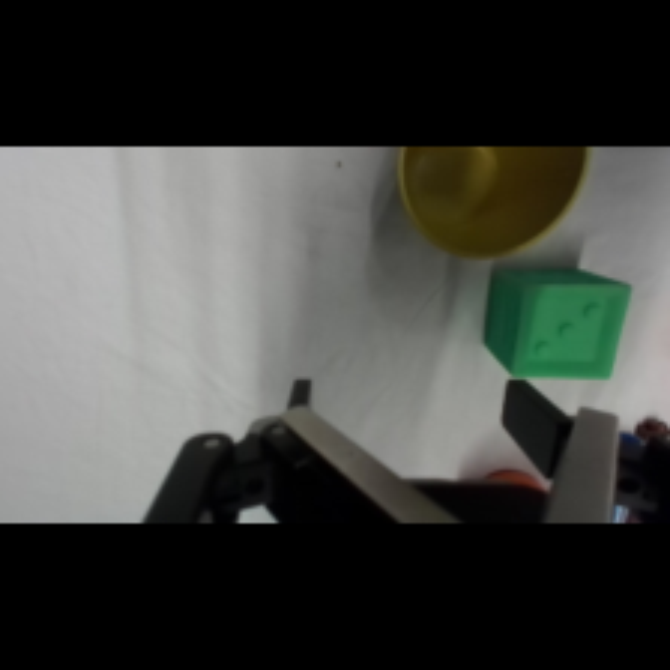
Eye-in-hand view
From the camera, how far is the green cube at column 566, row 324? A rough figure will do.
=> 20 cm.
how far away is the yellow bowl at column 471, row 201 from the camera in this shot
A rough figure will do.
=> 23 cm.
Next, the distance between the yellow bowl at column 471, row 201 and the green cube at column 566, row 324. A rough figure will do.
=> 10 cm.
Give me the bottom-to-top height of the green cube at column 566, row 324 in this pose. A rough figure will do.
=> 5 cm.
